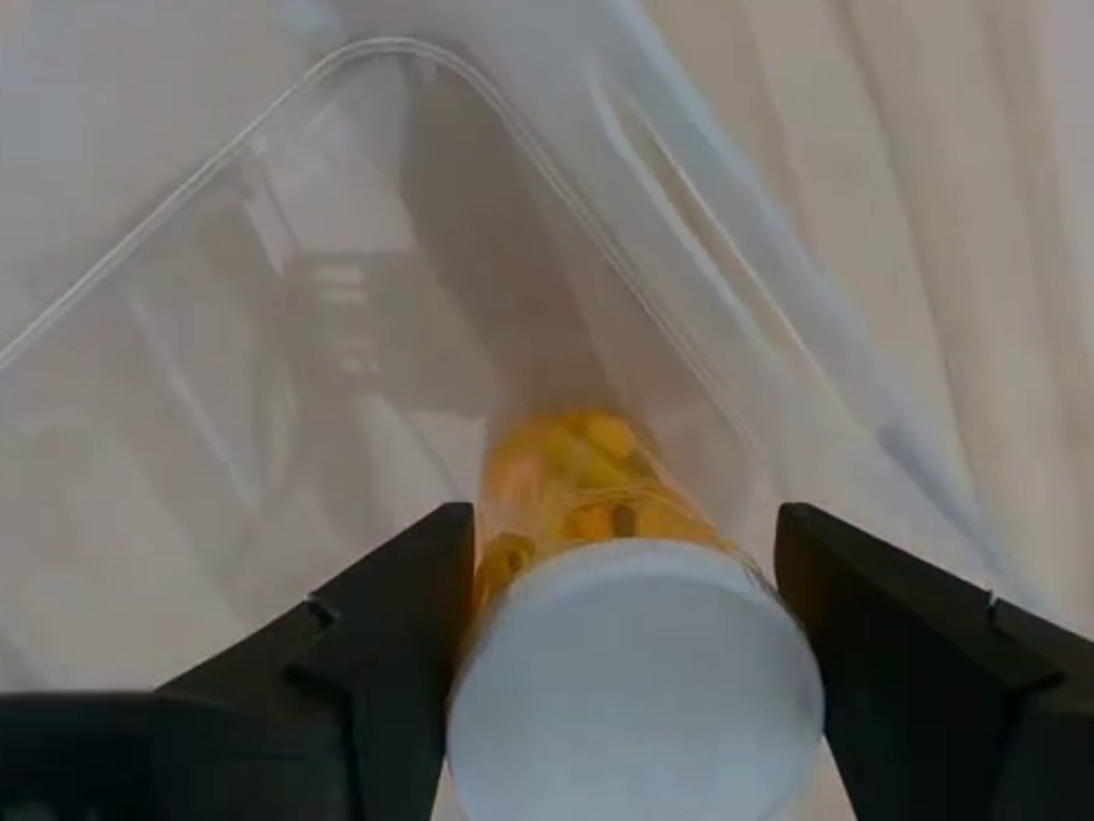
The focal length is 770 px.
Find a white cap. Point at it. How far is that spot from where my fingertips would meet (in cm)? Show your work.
Where the fingertips would meet: at (640, 532), depth ≈ 10.9 cm
White cap: at (640, 706), depth ≈ 8.4 cm
Ahead = object depth - fingertip depth = 8.4 - 10.9 = -2.5 cm
Right of the fingertips ≈ -0.2 cm
Down from the fingertips ≈ 1.5 cm
Total distance = √(ahead² + right² + down²) = √((-2.5)² + (-0.2)² + 1.5²) = 2.9 cm
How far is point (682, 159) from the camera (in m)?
0.142
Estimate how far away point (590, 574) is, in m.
0.080
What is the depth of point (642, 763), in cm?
8.6
